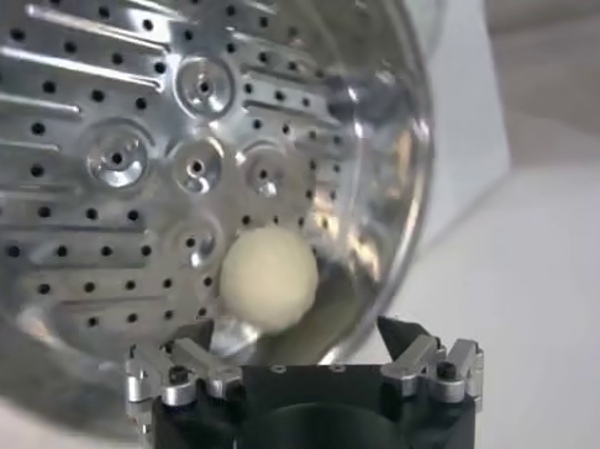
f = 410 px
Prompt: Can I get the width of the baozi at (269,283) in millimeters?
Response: Around 72 millimetres

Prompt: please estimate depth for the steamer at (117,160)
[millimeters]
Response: Around 247 millimetres

